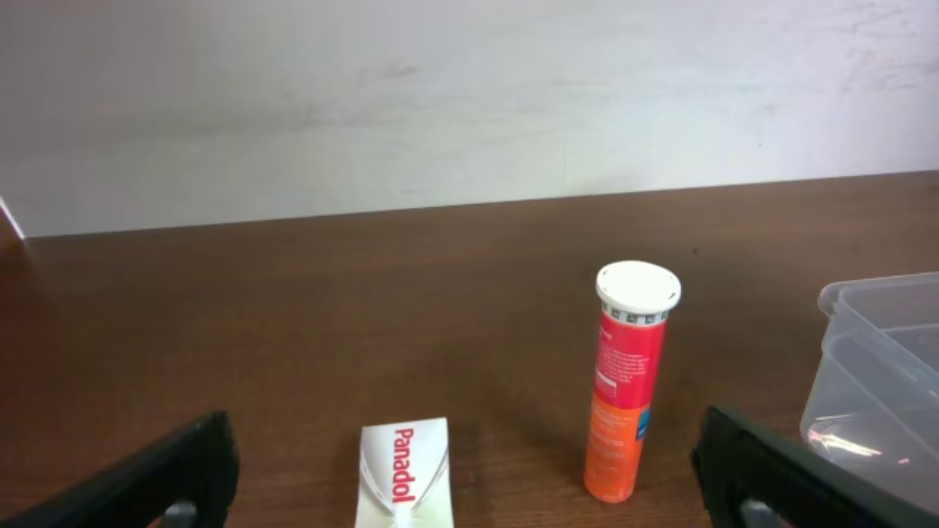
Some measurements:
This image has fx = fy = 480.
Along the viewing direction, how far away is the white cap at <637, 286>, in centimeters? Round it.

20 centimeters

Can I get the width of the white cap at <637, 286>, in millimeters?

34 millimeters

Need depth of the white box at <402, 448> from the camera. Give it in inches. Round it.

10 inches

